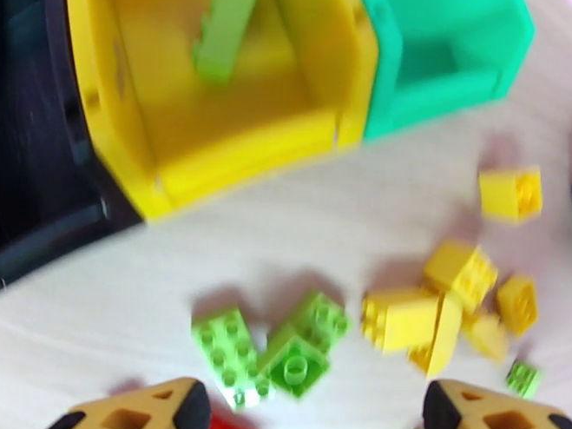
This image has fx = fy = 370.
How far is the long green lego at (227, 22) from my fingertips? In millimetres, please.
172
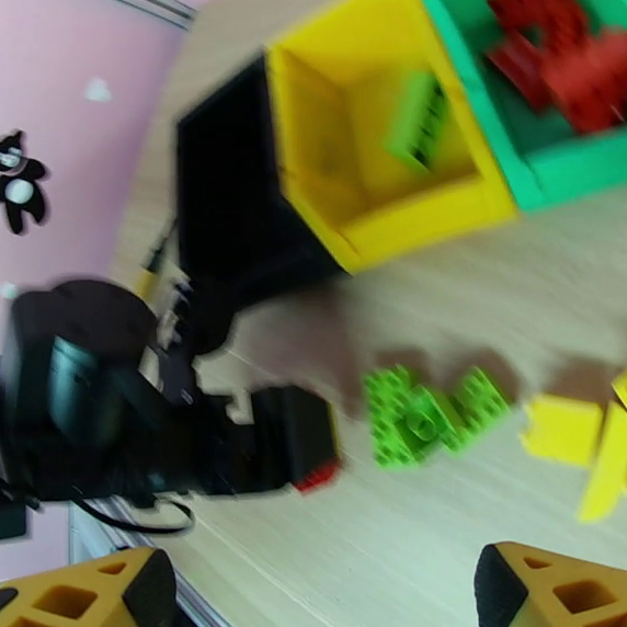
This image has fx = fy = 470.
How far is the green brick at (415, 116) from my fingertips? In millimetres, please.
267
